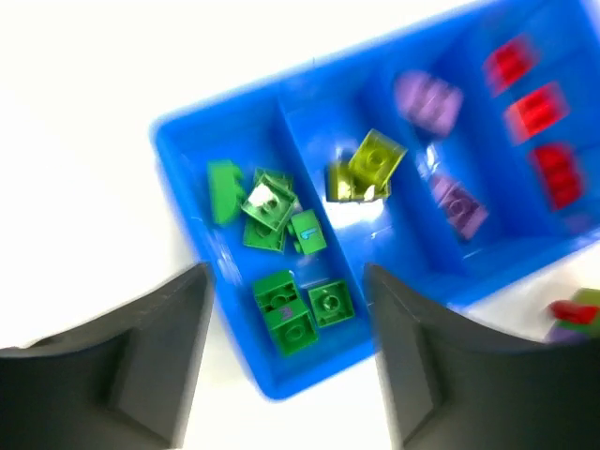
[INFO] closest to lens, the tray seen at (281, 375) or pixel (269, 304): The tray seen at (281, 375)
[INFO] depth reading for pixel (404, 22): 34.9 cm
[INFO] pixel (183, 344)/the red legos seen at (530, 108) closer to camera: Pixel (183, 344)
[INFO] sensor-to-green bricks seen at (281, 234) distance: 30.5 cm
